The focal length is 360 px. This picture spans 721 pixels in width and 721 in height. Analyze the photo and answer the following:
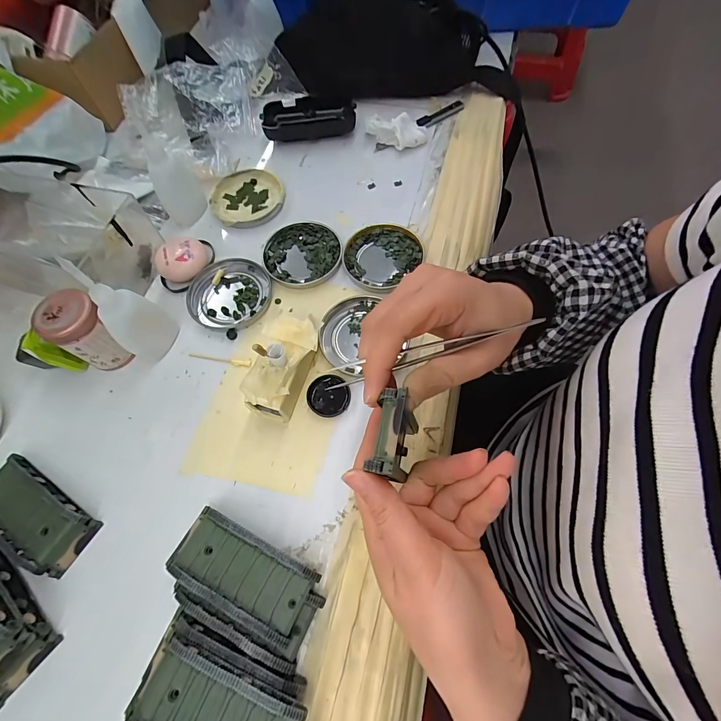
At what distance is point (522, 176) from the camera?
22.98 inches

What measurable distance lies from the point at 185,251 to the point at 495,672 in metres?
0.390

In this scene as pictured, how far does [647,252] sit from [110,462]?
48.2cm

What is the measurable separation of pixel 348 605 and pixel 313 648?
3.3 cm

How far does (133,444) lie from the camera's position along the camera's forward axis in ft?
0.978

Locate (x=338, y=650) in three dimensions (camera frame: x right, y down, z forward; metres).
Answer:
(-0.014, 0.185, 0.228)

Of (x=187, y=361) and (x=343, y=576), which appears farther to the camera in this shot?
(x=187, y=361)

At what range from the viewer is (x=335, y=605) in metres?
0.242

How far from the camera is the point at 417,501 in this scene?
0.227m

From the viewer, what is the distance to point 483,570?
0.208 metres

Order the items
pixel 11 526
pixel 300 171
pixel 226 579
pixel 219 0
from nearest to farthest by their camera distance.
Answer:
pixel 226 579 → pixel 11 526 → pixel 300 171 → pixel 219 0

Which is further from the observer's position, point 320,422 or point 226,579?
point 320,422

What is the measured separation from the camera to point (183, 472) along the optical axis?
0.946 feet

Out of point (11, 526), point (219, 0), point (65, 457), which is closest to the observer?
point (11, 526)

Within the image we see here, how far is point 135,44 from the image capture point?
18.02 inches

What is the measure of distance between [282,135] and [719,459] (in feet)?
1.603

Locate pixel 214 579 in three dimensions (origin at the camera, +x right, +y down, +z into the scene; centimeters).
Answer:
(-9.5, 14.2, 23.2)

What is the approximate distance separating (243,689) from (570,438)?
0.249 meters

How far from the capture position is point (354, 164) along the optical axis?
1.384ft

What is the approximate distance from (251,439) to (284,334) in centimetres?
9.0

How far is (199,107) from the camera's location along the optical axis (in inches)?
17.43

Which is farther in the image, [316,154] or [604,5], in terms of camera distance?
[604,5]

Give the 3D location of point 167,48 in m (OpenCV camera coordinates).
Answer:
(-0.247, -0.399, 0.457)
